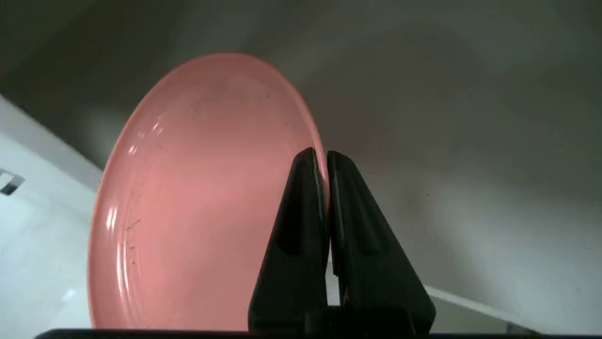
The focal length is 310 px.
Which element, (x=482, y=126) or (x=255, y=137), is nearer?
(x=255, y=137)

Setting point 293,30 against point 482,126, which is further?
point 293,30

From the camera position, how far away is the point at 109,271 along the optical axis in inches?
7.44

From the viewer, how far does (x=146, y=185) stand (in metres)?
0.192

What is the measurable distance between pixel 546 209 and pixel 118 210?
285 mm

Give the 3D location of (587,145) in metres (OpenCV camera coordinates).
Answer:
(0.214, -0.018, 0.226)

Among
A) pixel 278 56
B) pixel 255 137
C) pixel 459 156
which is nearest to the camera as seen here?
pixel 255 137

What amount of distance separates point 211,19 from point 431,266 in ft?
1.426

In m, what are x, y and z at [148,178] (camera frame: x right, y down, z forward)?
(-0.095, 0.006, 0.192)

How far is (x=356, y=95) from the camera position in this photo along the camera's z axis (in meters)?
0.304

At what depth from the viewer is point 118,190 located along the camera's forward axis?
19.5 cm

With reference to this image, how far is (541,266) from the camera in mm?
190

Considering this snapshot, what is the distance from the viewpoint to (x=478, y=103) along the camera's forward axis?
0.877 feet

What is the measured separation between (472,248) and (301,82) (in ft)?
0.737

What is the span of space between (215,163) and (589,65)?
32.4 centimetres

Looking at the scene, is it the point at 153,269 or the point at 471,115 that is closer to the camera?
the point at 153,269

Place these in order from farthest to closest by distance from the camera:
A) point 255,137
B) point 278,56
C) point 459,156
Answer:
point 278,56 > point 459,156 > point 255,137

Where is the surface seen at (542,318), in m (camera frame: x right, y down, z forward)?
(0.141, 0.087, 0.177)

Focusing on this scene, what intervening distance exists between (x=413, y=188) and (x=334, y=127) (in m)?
0.093

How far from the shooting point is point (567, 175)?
0.217 metres

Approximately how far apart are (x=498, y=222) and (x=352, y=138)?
128 millimetres

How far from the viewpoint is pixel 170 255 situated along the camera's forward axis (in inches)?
7.01

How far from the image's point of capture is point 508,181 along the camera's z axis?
224mm
